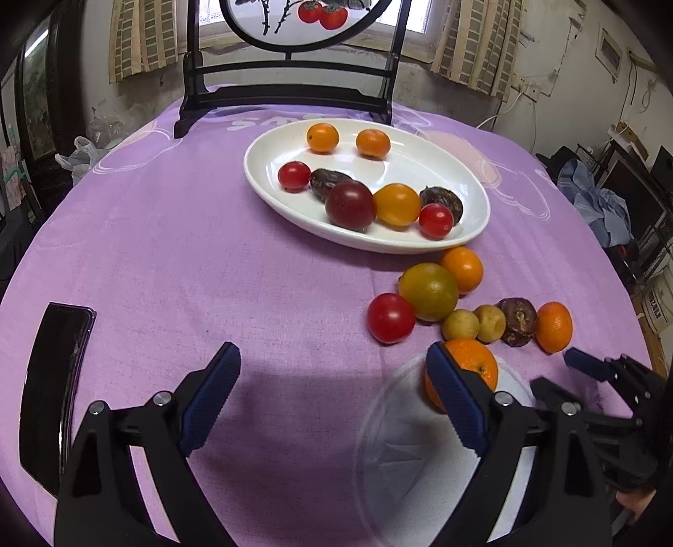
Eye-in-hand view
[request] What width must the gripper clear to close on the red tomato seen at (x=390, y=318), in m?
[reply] 0.030 meters
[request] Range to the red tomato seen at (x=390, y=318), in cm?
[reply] 14.3 centimeters
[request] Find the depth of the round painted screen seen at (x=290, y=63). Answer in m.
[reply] 0.305 meters
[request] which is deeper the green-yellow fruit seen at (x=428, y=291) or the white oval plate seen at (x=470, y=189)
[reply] The white oval plate
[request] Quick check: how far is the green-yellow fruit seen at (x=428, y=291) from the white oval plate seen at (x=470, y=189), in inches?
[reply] 7.0 inches
